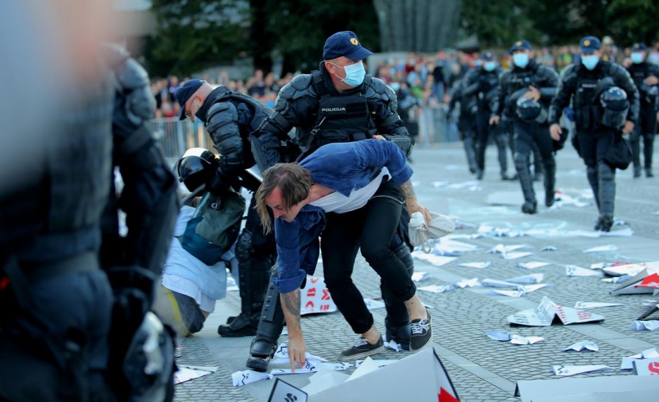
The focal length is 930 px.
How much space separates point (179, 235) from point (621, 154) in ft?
17.3

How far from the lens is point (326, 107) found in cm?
578

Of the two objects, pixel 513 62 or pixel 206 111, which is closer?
pixel 206 111

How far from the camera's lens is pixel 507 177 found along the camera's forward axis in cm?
1541

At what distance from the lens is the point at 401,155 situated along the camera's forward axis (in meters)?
5.13

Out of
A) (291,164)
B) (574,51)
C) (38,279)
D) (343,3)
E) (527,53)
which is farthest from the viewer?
(343,3)

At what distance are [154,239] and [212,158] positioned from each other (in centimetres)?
362

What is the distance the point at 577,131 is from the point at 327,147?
18.6 feet

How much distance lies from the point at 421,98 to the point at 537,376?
2004 centimetres

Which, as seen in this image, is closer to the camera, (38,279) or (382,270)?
(38,279)

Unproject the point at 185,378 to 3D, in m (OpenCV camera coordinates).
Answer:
(-0.78, 0.97, 5.10)

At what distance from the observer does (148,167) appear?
2.62 m

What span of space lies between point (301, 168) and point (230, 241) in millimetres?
1564

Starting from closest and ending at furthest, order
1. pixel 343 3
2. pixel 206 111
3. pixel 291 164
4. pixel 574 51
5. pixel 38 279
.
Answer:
pixel 38 279 < pixel 291 164 < pixel 206 111 < pixel 574 51 < pixel 343 3

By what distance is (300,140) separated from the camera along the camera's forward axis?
5.99 metres

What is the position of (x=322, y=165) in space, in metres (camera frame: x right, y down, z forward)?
(-0.04, -0.18, 4.77)

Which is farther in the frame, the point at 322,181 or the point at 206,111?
the point at 206,111

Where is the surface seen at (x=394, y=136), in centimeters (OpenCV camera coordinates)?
(41, -41, 586)

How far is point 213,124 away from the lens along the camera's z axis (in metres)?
5.94

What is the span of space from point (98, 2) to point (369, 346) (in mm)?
3676

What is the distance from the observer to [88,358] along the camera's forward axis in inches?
89.2

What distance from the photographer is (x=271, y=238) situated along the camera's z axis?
6047 mm

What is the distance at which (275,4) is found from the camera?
36938 mm
